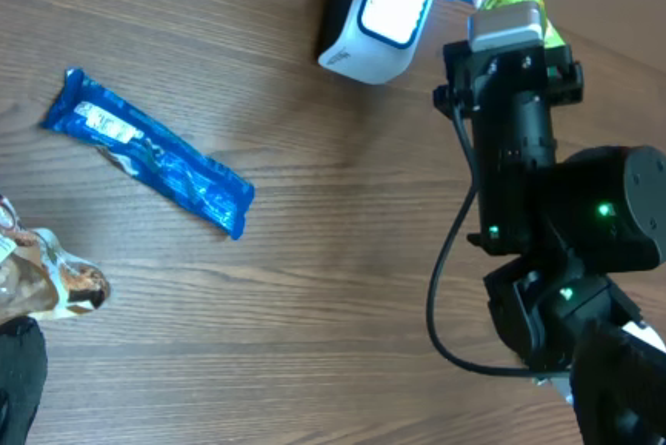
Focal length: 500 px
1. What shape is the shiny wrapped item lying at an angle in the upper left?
It is long, narrow and roughly rectangular.
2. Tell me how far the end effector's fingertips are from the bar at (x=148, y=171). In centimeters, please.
The fingertips are 36.3 cm from the bar at (x=148, y=171).
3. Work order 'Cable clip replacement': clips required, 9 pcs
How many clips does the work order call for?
It calls for 9 pcs.
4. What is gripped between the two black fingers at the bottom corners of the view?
Nothing is gripped between them.
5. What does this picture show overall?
A black robot arm with green lights stands over a wood-grain surface, with a blue wrapped bar, a brown and white packet and a white and black object nearby.
